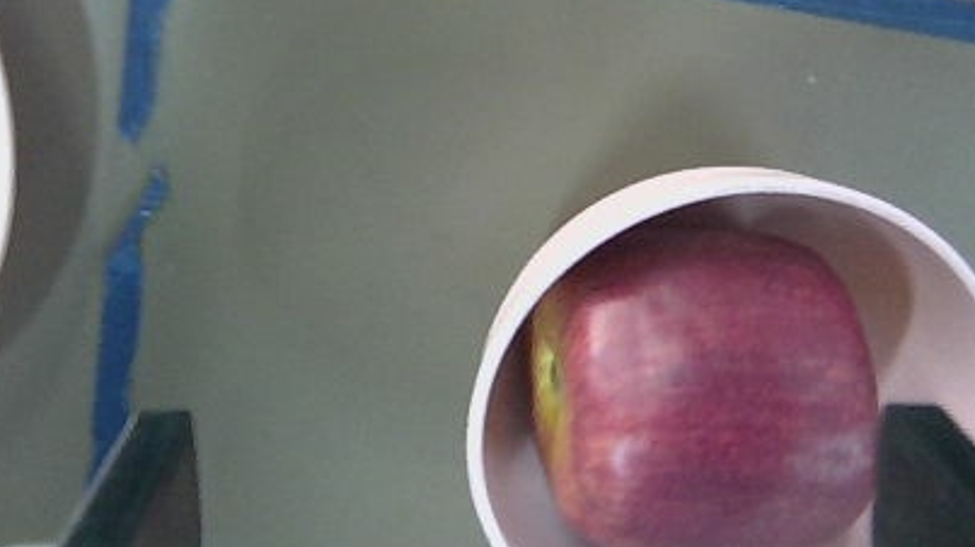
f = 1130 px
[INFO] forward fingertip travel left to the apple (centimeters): 6.4
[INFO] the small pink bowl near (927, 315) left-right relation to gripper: right
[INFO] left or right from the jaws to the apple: right
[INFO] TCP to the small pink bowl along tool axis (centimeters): 9.9
